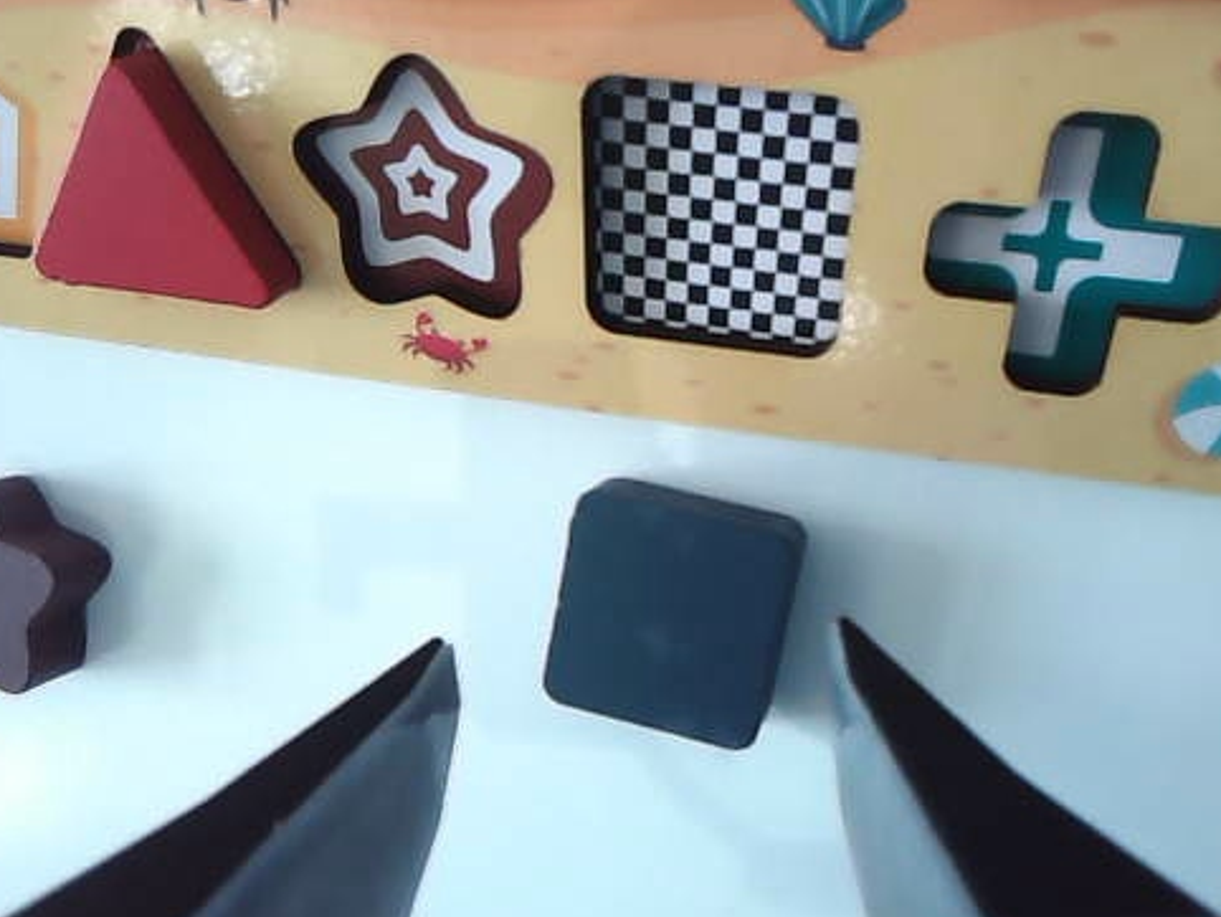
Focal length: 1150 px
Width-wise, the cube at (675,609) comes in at 3.2 cm.
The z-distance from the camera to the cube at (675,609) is 15.8 cm.
